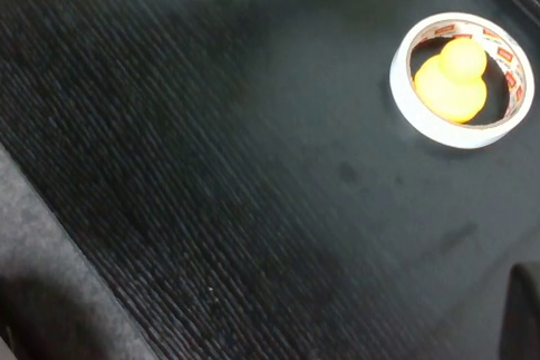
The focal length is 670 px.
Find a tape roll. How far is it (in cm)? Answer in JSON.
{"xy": [498, 44], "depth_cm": 45.9}
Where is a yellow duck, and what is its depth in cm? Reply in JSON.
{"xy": [449, 83], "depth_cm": 43.3}
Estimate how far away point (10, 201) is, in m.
0.971
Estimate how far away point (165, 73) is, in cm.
43.2
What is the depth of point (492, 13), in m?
0.496
